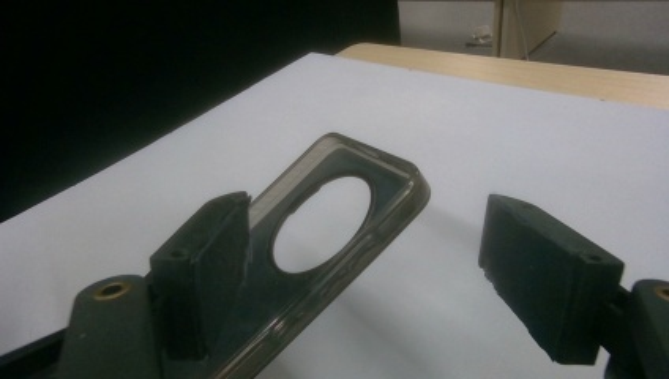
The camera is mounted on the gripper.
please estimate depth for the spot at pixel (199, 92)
roughly 945 mm

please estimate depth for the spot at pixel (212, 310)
roughly 74 mm

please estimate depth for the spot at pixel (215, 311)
roughly 76 mm

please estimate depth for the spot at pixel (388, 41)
roughly 1371 mm

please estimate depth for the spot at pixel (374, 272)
roughly 213 mm

